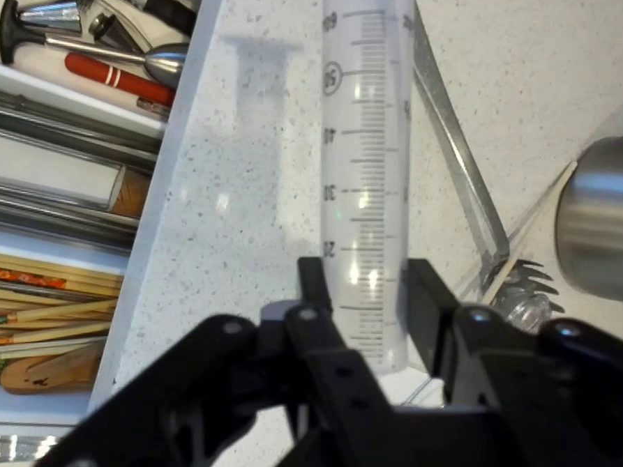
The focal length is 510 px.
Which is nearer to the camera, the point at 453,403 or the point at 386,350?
the point at 453,403

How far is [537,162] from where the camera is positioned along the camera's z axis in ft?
1.53

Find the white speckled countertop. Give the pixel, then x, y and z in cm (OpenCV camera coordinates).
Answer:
[230,212], at (-4.9, -1.3, 30.6)

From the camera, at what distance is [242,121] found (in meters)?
0.30

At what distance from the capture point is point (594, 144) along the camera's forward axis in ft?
1.65

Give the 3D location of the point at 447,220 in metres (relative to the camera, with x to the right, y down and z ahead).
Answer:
(0.106, -0.010, 0.415)

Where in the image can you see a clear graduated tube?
[366,156]

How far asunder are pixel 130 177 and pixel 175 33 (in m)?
0.13

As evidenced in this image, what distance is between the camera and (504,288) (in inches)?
17.69

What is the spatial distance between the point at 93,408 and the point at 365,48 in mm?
265

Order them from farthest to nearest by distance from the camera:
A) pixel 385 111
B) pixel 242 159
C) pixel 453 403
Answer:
1. pixel 242 159
2. pixel 385 111
3. pixel 453 403

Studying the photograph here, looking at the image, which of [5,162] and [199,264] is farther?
[5,162]

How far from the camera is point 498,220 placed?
39.9cm

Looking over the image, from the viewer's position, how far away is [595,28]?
477 mm

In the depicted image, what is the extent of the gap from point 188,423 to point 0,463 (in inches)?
15.80

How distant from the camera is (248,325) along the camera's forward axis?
118 millimetres

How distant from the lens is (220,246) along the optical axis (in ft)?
1.00

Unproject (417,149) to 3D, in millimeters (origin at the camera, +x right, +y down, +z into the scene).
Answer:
(77, -62, 386)

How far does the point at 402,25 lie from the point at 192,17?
11.69 inches
